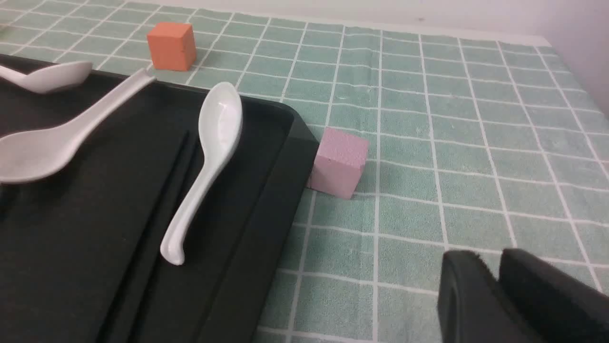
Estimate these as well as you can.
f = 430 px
what is distance of pixel (451, 54) to the camera
[metres] No need to be exact. Tell me briefly. Answer: Roughly 0.49m from the viewpoint.
whats closer to the camera pixel (125, 261) or pixel (160, 50)
Tell me briefly. Answer: Pixel (125, 261), it seems.
So how far is pixel (327, 135) from pixel (451, 54), in metres? No need to be exact. Tell me briefly. Answer: Estimated: 0.27m.
Report the point-to-point distance between pixel (254, 88) and pixel (270, 26). [metres] No need to be exact. Tell me briefly. Answer: Best guess: 0.15m.
Please compare pixel (254, 88) and pixel (69, 323) and say which is nearer to the camera. Answer in a sentence. Answer: Pixel (69, 323) is closest.
checking depth order, pixel (327, 135) or pixel (270, 26) nearer the camera? Tell me briefly. Answer: Pixel (327, 135).
